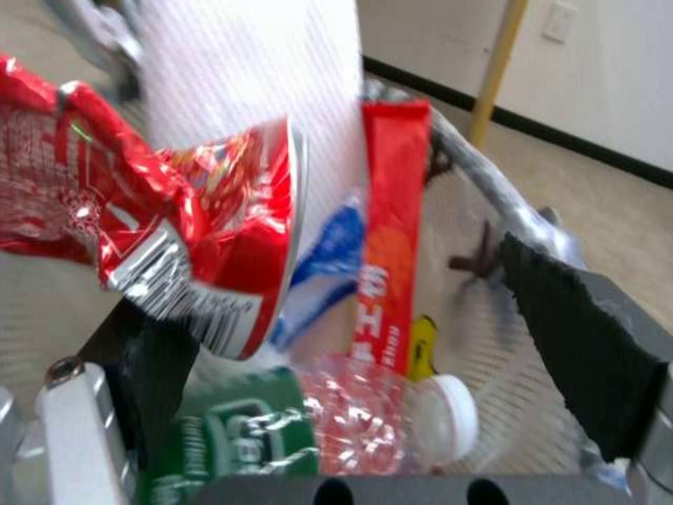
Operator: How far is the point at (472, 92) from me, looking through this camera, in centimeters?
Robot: 149.6 centimeters
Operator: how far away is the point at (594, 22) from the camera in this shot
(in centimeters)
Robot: 127.4 centimeters
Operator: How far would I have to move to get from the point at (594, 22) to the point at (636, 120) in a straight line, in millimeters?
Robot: 341 millimeters
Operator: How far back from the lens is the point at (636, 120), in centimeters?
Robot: 133.6 centimeters
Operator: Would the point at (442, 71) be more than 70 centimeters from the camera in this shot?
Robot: Yep
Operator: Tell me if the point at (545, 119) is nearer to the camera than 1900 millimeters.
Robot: Yep
